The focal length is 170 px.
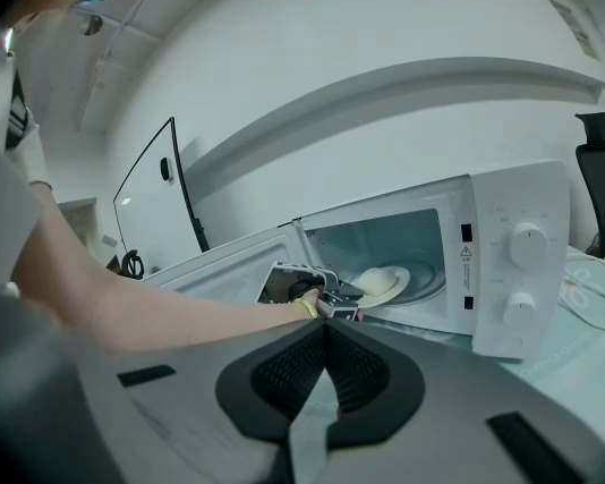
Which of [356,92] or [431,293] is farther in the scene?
[356,92]

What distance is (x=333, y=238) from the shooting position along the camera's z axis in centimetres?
47.2

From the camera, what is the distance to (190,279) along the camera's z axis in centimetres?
29.0

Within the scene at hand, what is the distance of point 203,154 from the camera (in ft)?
2.687

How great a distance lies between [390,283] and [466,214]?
214 mm

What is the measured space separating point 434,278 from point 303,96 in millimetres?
792

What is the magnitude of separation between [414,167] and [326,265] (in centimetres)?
59.4

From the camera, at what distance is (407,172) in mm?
628

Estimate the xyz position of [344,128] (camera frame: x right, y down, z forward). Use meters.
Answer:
(0.185, -0.517, 0.668)

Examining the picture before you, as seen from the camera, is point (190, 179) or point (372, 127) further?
point (190, 179)

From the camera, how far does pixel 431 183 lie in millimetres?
169

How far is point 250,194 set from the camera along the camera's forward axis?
0.936 meters

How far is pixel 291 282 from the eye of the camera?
0.899ft

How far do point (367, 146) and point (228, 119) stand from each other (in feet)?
2.275

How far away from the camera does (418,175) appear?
0.610 m

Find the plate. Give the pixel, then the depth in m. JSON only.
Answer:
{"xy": [400, 281], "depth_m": 0.326}

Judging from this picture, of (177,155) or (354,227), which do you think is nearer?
(354,227)

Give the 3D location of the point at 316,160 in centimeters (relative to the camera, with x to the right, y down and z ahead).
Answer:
(6.2, -38.8, 75.8)
